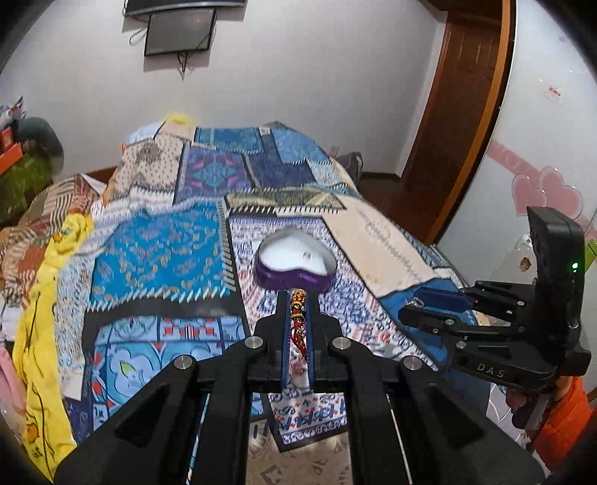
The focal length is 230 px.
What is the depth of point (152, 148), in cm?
52.0
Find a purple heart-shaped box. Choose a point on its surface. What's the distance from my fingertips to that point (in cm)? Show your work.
Where the fingertips would meet: at (299, 300), depth ≈ 13.1 cm
Purple heart-shaped box: at (291, 258), depth ≈ 28.3 cm
Forward = object depth - fingertip depth = 28.3 - 13.1 = 15.2 cm
Right of the fingertips ≈ -1.0 cm
Down from the fingertips ≈ -1.3 cm
Total distance = √(forward² + right² + down²) = √(15.2² + (-1.0)² + (-1.3)²) = 15.3 cm
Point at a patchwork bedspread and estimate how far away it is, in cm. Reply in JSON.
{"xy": [160, 283], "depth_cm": 23.4}
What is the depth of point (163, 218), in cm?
38.3
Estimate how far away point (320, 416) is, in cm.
15.5
